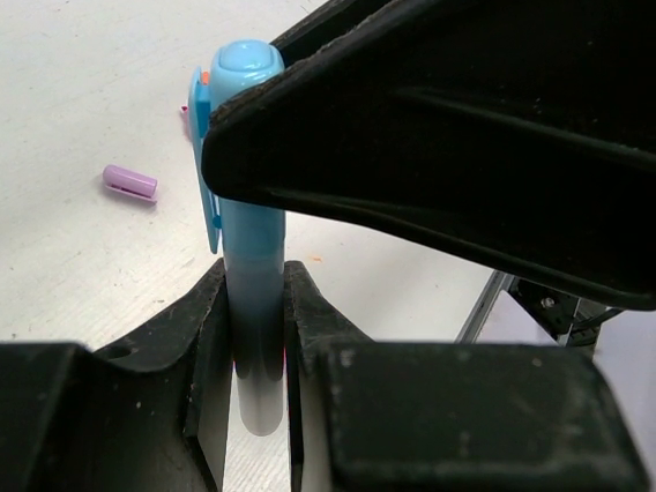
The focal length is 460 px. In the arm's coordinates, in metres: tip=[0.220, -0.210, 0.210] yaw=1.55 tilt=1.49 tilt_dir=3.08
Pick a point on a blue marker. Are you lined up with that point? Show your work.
Blue marker: pixel (254, 229)
Spot straight below the gripper: (165, 397)
Gap right in the image ≈ -0.018 m, after correcting for the viewing angle (in raw pixels, the point is right of the landing spot)
Gap up in the image ≈ -0.017 m, after correcting for the viewing angle (in raw pixels, the point is above the landing spot)
Image right, in the arm's axes = (cos(yaw), sin(yaw)) = (cos(1.55), sin(1.55)) = (0.021, 1.000)
Image up, in the arm's axes = (-sin(yaw), cos(yaw)) = (-1.000, 0.021)
Move = gap right · image right + gap up · image up = -0.018 · (0.021, 1.000) + (-0.017) · (-1.000, 0.021) = (0.017, -0.018) m
New position = tip + move = (0.220, -0.210) + (0.017, -0.018) = (0.237, -0.228) m
Length of the move = √(0.017² + (-0.018)²) = 0.025 m
Lined up (within 0.02 m)? 0.025 ≥ 0.02, so no
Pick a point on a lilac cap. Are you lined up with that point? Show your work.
Lilac cap: pixel (123, 180)
Spot straight below the gripper: (165, 397)
Gap right in the image ≈ -0.057 m
Gap up in the image ≈ 0.146 m
Image right, in the arm's axes = (cos(yaw), sin(yaw)) = (cos(1.55), sin(1.55)) = (0.021, 1.000)
Image up, in the arm's axes = (-sin(yaw), cos(yaw)) = (-1.000, 0.021)
Move = gap right · image right + gap up · image up = -0.057 · (0.021, 1.000) + 0.146 · (-1.000, 0.021) = (-0.147, -0.054) m
New position = tip + move = (0.220, -0.210) + (-0.147, -0.054) = (0.073, -0.264) m
Length of the move = √((-0.147)² + (-0.054)²) = 0.157 m
Lined up (within 0.02 m)? 0.157 ≥ 0.02, so no
